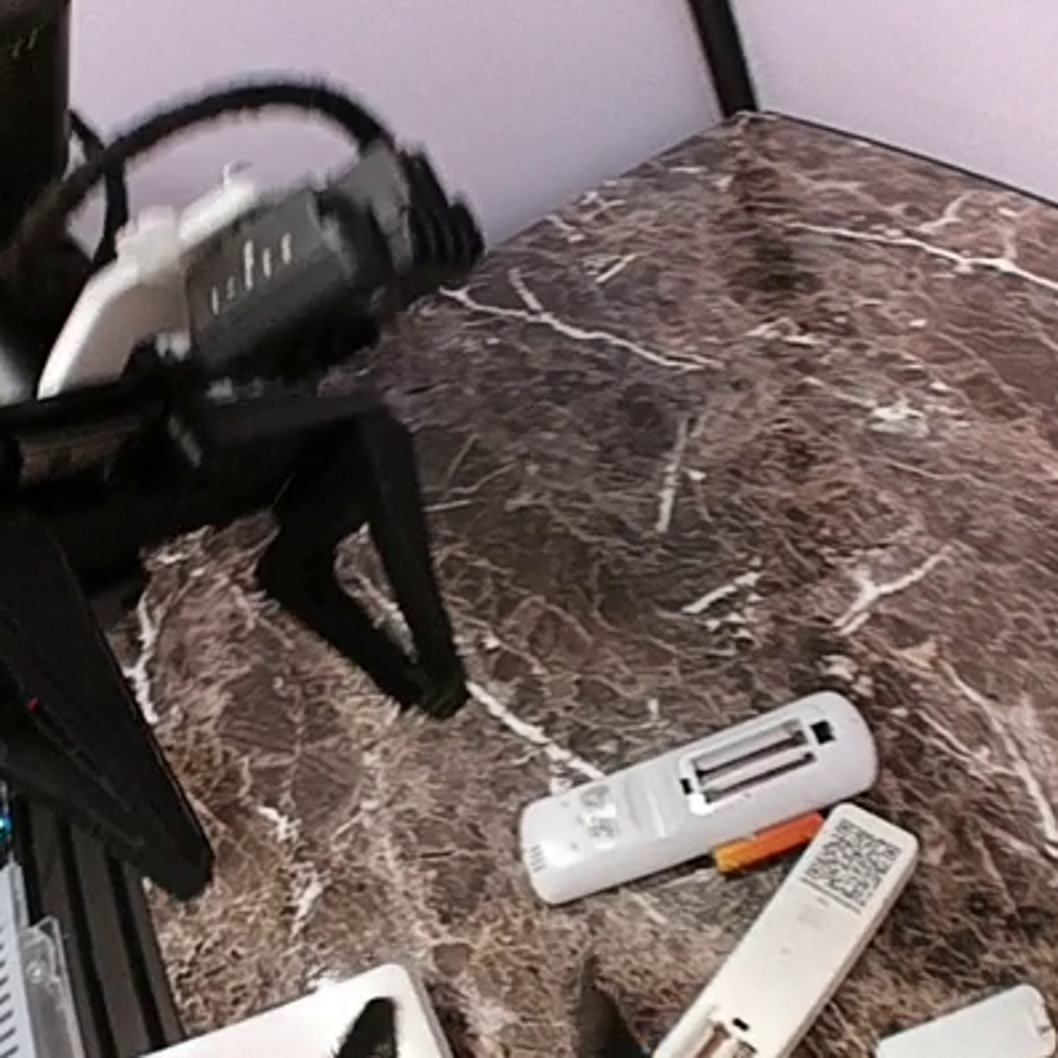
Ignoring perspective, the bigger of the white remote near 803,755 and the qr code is the white remote.
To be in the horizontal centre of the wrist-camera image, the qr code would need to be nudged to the left.
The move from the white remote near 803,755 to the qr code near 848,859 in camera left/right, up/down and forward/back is 0.7 centimeters right, 3.1 centimeters down and 3.4 centimeters back.
